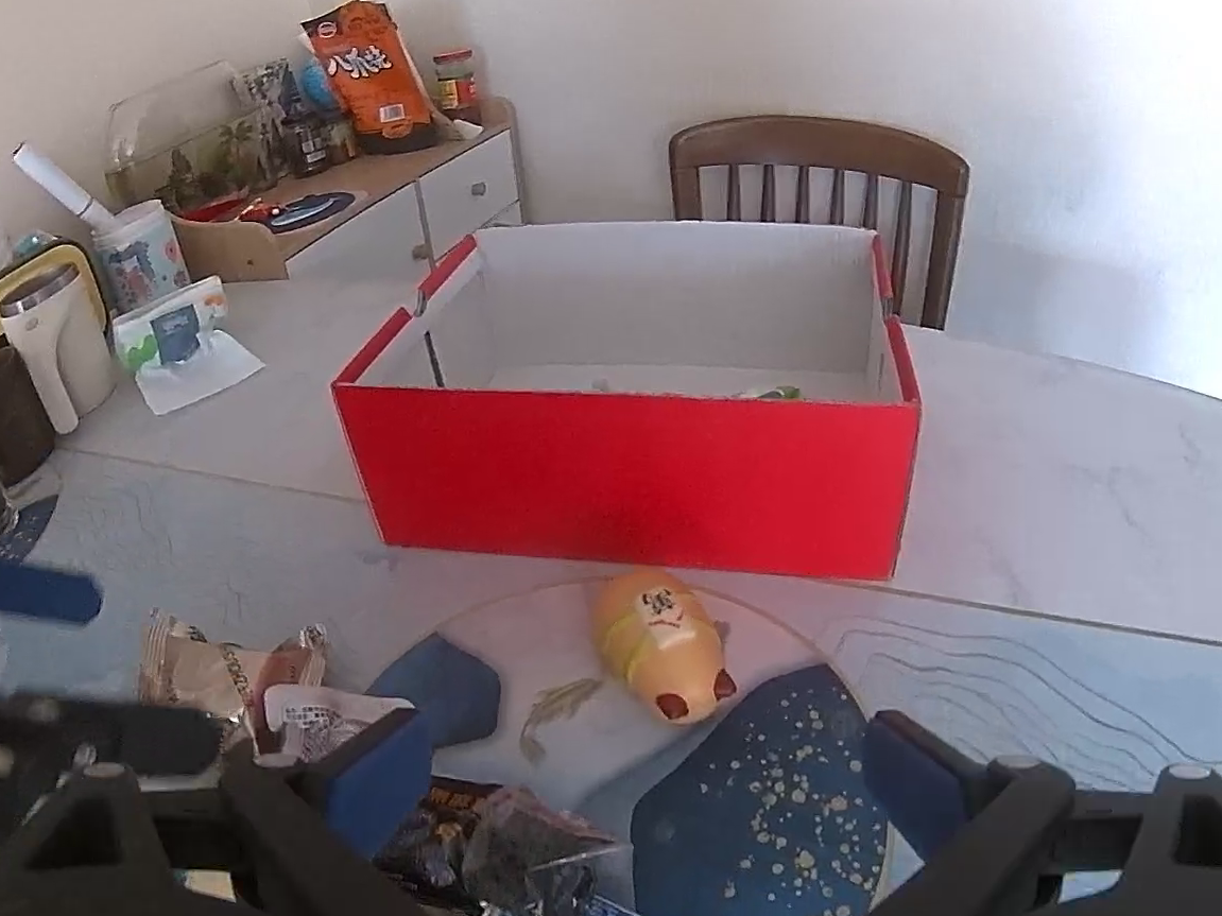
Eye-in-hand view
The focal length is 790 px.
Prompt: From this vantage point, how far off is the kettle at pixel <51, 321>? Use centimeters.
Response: 52.0 cm from the camera.

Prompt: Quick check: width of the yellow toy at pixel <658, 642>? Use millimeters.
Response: Probably around 46 mm.

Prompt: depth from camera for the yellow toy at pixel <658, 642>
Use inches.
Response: The camera is 12.3 in from the yellow toy at pixel <658, 642>.

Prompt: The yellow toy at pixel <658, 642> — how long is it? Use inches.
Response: I'd guess 2.8 in.

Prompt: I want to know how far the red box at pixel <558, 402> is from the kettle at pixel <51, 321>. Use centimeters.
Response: 52.6 cm

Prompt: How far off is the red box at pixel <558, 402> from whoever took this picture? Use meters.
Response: The red box at pixel <558, 402> sits about 0.340 m away.

